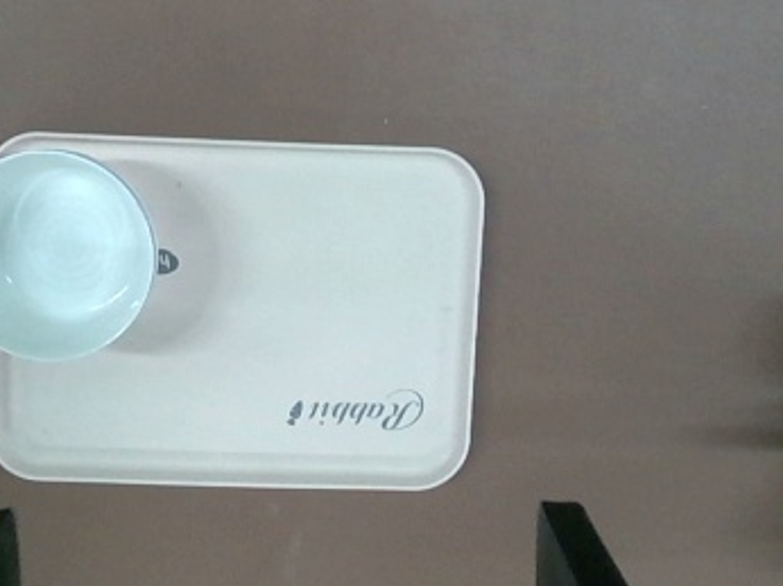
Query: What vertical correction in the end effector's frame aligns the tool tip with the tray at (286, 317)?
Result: Down: 53 millimetres
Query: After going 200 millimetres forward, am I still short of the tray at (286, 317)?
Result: Yes
